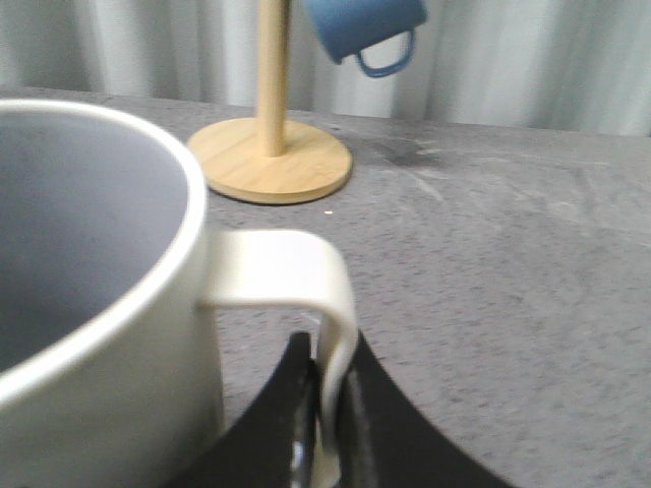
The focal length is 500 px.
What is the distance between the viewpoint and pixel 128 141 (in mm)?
98

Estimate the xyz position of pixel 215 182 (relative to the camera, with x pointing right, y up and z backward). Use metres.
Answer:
(-0.074, 0.035, -0.346)

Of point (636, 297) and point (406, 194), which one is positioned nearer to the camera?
point (636, 297)

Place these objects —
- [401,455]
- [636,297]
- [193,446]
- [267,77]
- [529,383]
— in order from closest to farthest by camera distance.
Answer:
[401,455], [193,446], [529,383], [636,297], [267,77]

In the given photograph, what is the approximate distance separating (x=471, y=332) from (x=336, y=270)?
0.622 ft

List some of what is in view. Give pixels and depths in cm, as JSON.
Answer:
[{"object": "cup", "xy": [92, 305], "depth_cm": 12.8}]

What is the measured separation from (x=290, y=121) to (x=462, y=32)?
21.3 cm

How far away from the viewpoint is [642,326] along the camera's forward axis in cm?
27.2

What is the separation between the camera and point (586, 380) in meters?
0.237

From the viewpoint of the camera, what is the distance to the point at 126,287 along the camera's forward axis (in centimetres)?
12.3

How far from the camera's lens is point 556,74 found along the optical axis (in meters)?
0.527

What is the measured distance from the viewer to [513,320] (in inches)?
10.55

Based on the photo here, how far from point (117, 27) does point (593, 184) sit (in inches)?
18.00

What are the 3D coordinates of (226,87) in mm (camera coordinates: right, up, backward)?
(-99, 150, -520)

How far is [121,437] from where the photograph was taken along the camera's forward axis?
0.074 meters

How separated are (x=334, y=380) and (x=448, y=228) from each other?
0.265 meters

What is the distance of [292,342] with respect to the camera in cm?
10.5
